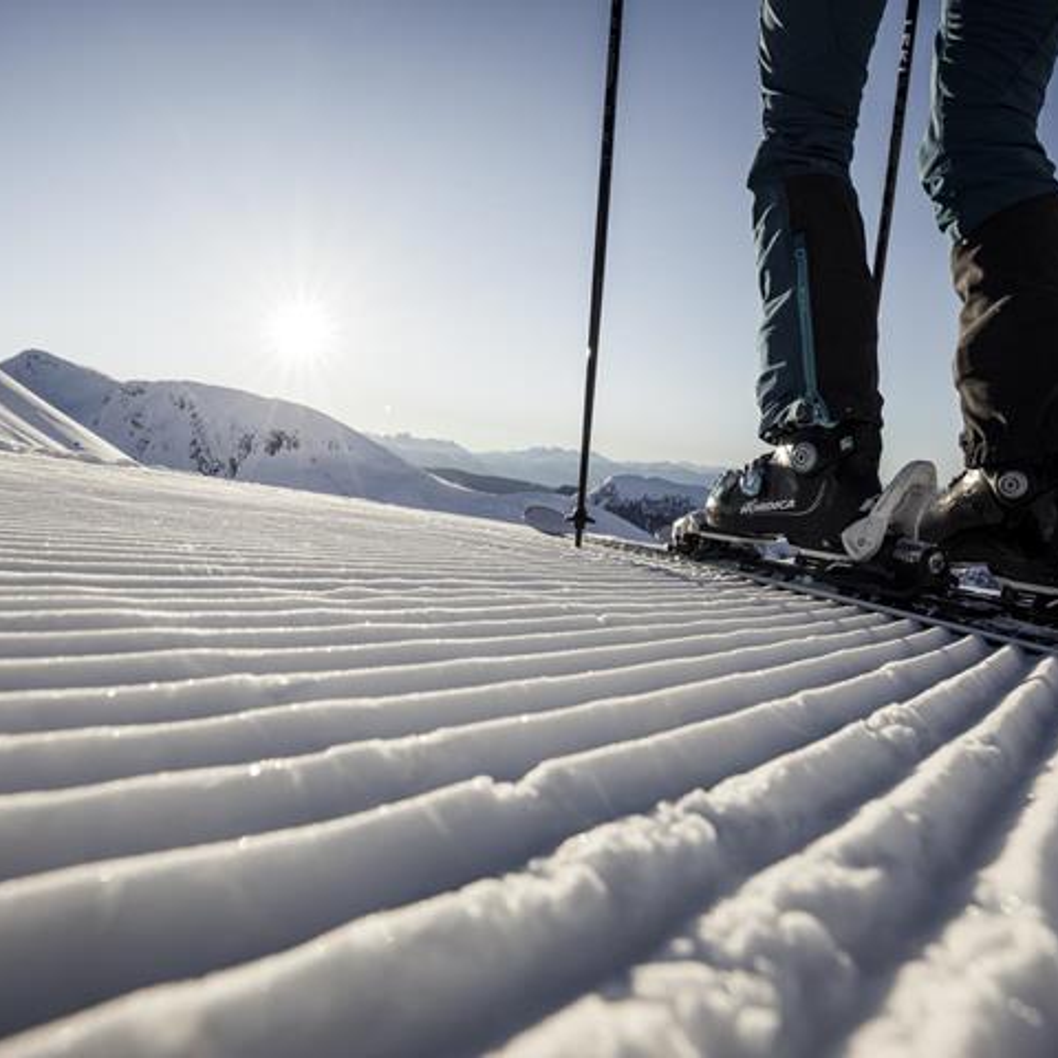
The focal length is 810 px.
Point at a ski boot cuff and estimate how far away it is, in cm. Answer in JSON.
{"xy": [829, 446], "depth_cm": 114.9}
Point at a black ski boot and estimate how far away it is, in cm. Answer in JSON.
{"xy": [1021, 519], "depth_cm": 97.1}
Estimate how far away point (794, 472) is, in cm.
118.5
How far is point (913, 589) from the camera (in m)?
1.023
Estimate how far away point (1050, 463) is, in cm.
94.5
